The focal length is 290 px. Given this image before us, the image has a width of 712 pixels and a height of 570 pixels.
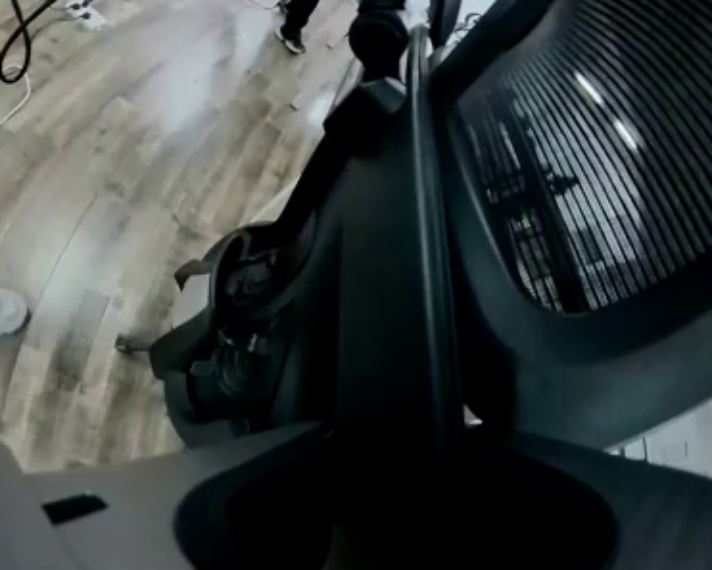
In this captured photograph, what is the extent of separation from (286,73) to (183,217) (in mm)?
1249

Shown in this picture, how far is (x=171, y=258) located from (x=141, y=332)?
10.69 inches

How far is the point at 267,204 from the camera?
1.234 m

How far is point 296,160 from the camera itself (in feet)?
4.852

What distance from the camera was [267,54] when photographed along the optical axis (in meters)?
1.504

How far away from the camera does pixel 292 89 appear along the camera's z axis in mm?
1598

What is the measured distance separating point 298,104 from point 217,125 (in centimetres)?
62.9

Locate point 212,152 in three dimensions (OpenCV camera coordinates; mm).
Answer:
(-626, -557, 1133)

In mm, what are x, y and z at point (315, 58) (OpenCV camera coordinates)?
(-348, -1695, 1859)

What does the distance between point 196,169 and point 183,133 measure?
7.08 inches

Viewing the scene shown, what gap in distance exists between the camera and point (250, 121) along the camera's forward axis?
4.313 ft

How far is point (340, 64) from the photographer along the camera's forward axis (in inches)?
82.47

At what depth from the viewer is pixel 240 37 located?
138.0 cm

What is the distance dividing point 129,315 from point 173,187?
491mm

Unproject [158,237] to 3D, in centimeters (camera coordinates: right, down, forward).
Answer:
(-68.7, -16.0, 91.9)

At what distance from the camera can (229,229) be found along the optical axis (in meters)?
1.121

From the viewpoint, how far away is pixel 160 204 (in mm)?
943
